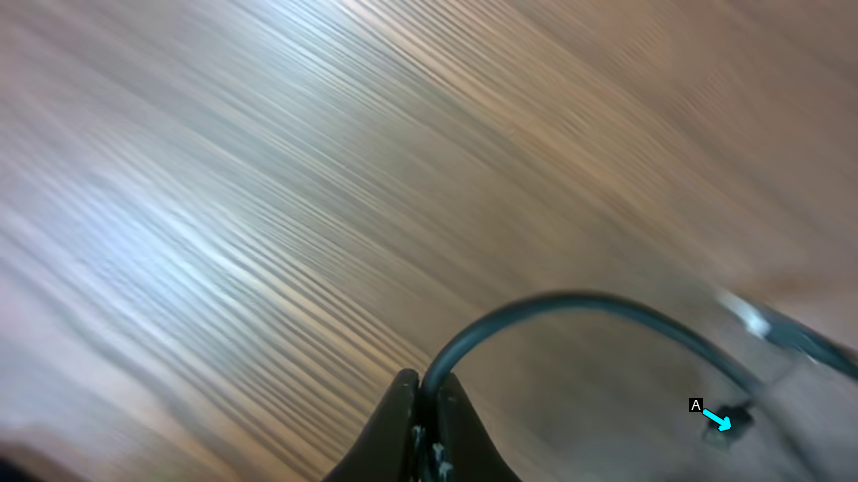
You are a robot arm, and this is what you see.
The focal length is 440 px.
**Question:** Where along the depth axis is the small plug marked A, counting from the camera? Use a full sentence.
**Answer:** The camera is separated from the small plug marked A by 9.5 in.

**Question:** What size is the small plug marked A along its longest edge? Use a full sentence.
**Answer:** The estimate for the length of the small plug marked A is 1.2 in.

